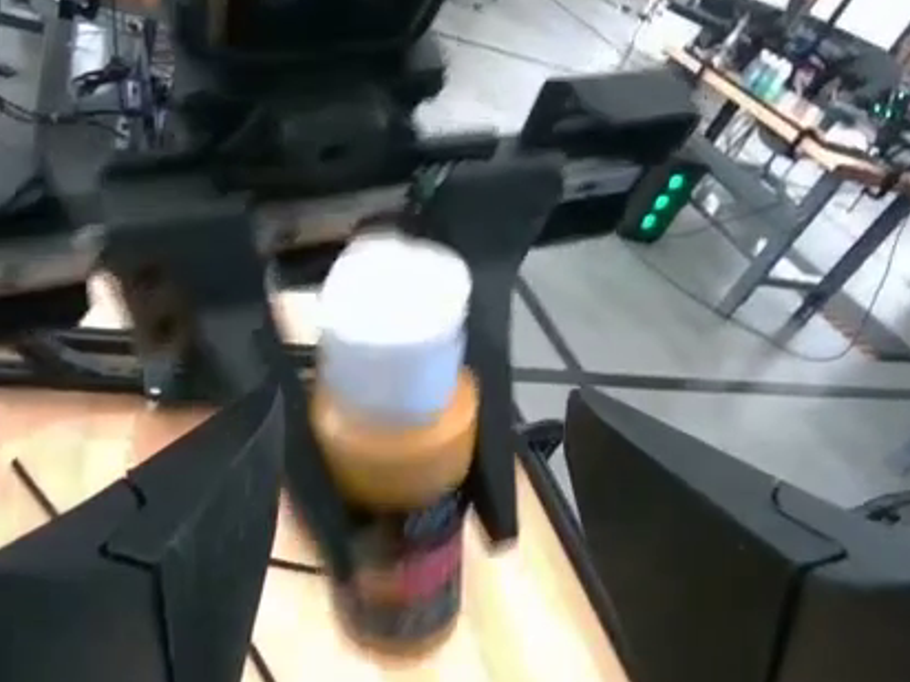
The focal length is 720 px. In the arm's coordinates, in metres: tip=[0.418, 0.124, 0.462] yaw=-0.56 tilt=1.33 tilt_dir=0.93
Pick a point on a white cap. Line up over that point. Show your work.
White cap: at (396, 292)
Spot straight below the gripper: (352, 573)
Gap right in the image ≈ -0.007 m (measured parallel to the ground, though from here the point appears right of the landing spot)
Gap up in the image ≈ 0.025 m
Image right, in the arm's axes = (cos(yaw), sin(yaw)) = (cos(-0.56), sin(-0.56)) = (0.847, -0.531)
Image up, in the arm's axes = (-sin(yaw), cos(yaw)) = (0.531, 0.847)
Move = gap right × image right + gap up × image up = -0.007 × (0.847, -0.531) + 0.025 × (0.531, 0.847) = (0.007, 0.025) m
New position = tip + move = (0.418, 0.124) + (0.007, 0.025) = (0.425, 0.149) m
Distance to move = √(0.007² + 0.025²) = 0.026 m
Already lined up (within 0.02 m)? 0.026 ≥ 0.02, so no
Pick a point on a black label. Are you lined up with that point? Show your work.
Black label: at (400, 599)
Spot straight below the gripper: (352, 573)
Gap right in the image ≈ 0.012 m
Gap up in the image ≈ 0.002 m
Image right, in the arm's axes = (cos(yaw), sin(yaw)) = (cos(-0.56), sin(-0.56)) = (0.847, -0.531)
Image up, in the arm's axes = (-sin(yaw), cos(yaw)) = (0.531, 0.847)
Move = gap right × image right + gap up × image up = 0.012 × (0.847, -0.531) + 0.002 × (0.531, 0.847) = (0.011, -0.005) m
New position = tip + move = (0.418, 0.124) + (0.011, -0.005) = (0.429, 0.119) m
Distance to move = √(0.011² + (-0.005)²) = 0.012 m
Lined up (within 0.02 m)? 0.012 < 0.02, so yes
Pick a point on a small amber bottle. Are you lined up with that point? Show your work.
Small amber bottle: at (396, 387)
Spot straight below the gripper: (352, 573)
Gap right in the image ≈ -0.004 m
Gap up in the image ≈ 0.012 m
Image right, in the arm's axes = (cos(yaw), sin(yaw)) = (cos(-0.56), sin(-0.56)) = (0.847, -0.531)
Image up, in the arm's axes = (-sin(yaw), cos(yaw)) = (0.531, 0.847)
Move = gap right × image right + gap up × image up = -0.004 × (0.847, -0.531) + 0.012 × (0.531, 0.847) = (0.003, 0.012) m
New position = tip + move = (0.418, 0.124) + (0.003, 0.012) = (0.421, 0.136) m
Distance to move = √(0.003² + 0.012²) = 0.012 m
Lined up (within 0.02 m)? 0.012 < 0.02, so yes
